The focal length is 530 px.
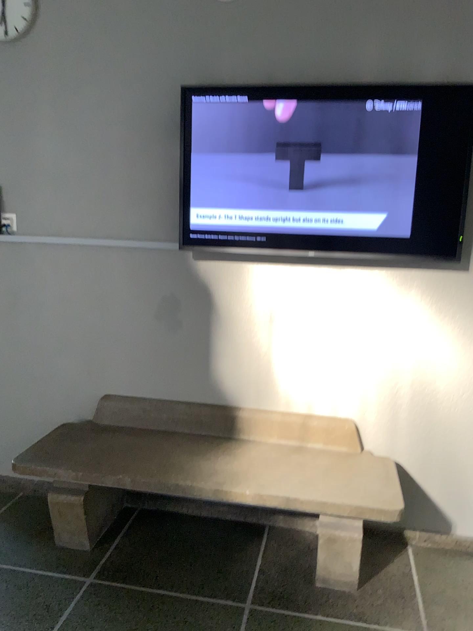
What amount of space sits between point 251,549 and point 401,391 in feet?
3.36

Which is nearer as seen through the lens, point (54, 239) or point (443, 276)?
point (443, 276)

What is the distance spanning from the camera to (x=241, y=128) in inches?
93.1

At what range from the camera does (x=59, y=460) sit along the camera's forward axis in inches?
93.1

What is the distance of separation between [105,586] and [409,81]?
250cm

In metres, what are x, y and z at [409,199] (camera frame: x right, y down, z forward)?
(0.74, -0.49, 2.27)

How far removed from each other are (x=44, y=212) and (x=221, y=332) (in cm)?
110

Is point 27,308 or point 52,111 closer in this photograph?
point 52,111

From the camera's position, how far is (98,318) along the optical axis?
9.00ft

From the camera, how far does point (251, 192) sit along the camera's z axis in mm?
2398

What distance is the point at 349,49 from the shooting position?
90.4 inches

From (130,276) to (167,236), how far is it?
0.28 metres

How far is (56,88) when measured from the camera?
2.57 metres

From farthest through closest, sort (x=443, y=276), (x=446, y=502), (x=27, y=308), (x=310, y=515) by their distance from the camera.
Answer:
(x=27, y=308) → (x=446, y=502) → (x=443, y=276) → (x=310, y=515)

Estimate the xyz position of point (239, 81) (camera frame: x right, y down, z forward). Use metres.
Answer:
(0.01, -1.05, 2.40)

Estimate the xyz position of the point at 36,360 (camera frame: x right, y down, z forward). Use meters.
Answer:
(-1.08, 0.25, 2.85)

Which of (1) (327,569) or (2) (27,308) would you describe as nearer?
(1) (327,569)

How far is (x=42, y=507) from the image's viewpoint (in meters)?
2.77

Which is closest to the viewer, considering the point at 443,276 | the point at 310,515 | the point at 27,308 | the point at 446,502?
the point at 310,515

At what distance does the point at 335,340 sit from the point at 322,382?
0.22 m

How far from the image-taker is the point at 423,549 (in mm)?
2523

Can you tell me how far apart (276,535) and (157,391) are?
922mm

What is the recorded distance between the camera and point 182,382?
2723mm
